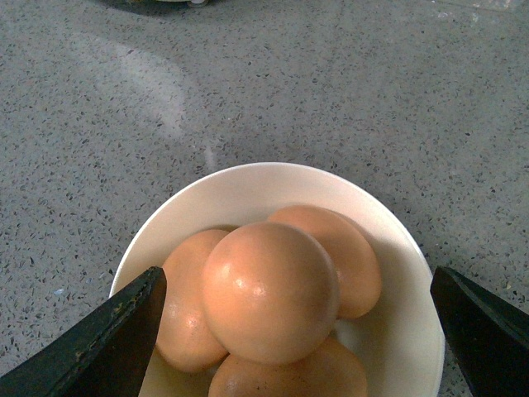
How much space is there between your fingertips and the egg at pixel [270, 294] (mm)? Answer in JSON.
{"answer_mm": 13}
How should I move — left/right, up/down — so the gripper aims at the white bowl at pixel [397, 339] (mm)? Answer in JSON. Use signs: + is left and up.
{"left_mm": -43, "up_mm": -39}
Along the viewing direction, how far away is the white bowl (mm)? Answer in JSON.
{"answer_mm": 126}
